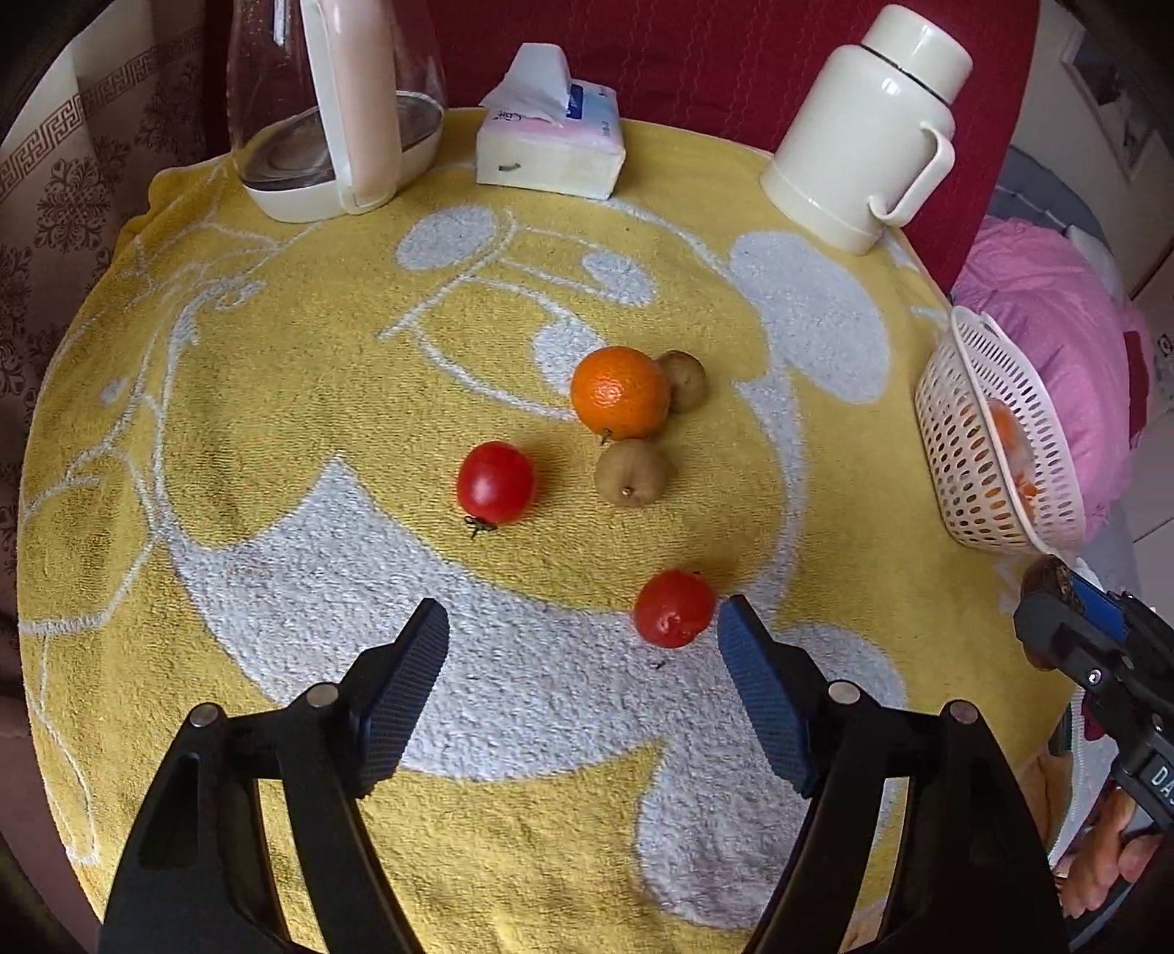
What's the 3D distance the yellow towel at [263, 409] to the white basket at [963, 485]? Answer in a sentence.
The yellow towel at [263, 409] and the white basket at [963, 485] sit about 14.0 inches from each other.
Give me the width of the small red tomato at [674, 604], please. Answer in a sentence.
The estimated width of the small red tomato at [674, 604] is 1.1 inches.
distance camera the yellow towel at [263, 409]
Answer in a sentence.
Seen from the camera, the yellow towel at [263, 409] lies at a depth of 6.3 inches.
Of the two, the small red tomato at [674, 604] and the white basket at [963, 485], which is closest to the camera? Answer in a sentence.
From the camera's viewpoint, the closer of the small red tomato at [674, 604] and the white basket at [963, 485] is the small red tomato.
